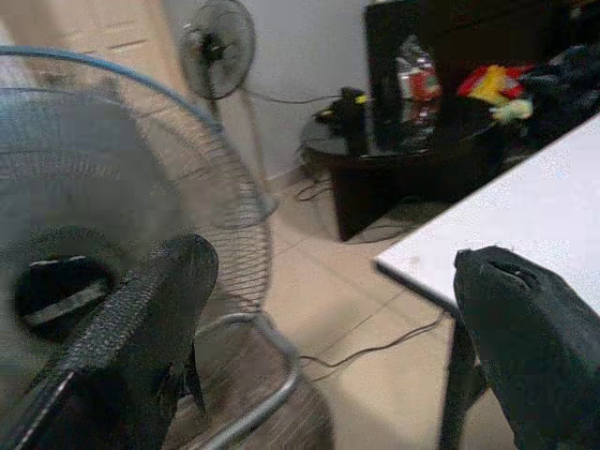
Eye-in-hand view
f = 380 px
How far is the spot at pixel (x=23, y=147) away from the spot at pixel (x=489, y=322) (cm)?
34.6
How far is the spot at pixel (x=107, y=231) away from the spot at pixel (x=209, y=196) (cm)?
9.7
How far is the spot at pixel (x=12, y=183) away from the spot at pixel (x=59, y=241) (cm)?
5.6
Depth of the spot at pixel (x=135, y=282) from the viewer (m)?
0.070
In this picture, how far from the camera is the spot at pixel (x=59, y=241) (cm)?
31.3
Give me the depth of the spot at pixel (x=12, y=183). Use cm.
29.4
